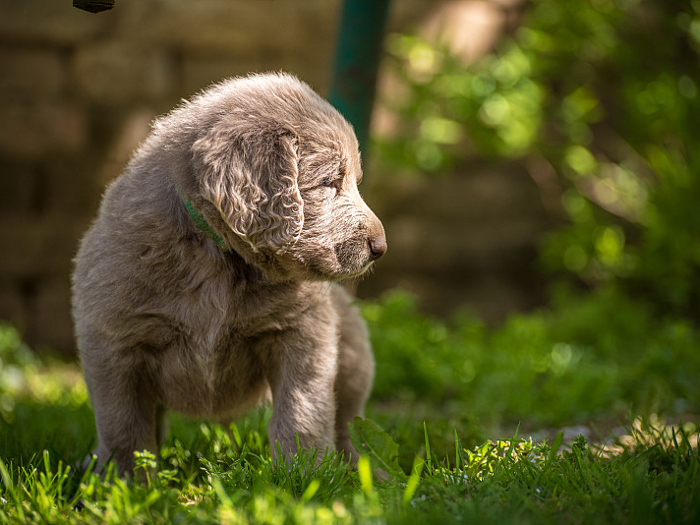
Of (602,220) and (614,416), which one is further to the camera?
(602,220)

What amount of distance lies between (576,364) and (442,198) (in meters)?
2.72

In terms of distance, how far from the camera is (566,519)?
2.11 meters

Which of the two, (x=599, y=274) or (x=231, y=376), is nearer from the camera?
(x=231, y=376)

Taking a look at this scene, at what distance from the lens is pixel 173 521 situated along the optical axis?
2.10m

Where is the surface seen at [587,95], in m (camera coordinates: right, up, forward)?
(2.30, 1.61, 7.11)

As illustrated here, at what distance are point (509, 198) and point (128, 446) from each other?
5525mm

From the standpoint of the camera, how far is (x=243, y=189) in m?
2.45

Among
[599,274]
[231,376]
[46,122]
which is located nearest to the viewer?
[231,376]

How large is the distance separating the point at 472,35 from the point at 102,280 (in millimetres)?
5379

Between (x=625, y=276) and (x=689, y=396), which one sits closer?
(x=689, y=396)

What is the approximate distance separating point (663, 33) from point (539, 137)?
55.1 inches

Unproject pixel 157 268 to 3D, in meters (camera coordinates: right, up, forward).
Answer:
(-0.70, -0.02, 2.64)

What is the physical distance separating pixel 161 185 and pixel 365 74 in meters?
2.02

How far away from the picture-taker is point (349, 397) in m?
3.28

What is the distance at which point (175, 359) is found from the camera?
275 cm

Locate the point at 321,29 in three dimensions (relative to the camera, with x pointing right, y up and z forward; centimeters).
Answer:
(-25, 212, 663)

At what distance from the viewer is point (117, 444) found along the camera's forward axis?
9.06 ft

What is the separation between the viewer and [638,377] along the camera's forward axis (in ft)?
15.8

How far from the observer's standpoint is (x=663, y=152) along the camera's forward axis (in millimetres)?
6562

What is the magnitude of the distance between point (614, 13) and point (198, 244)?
17.1 feet

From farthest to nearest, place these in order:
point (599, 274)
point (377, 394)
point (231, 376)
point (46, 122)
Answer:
point (599, 274)
point (46, 122)
point (377, 394)
point (231, 376)

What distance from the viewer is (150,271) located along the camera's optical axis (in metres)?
2.63
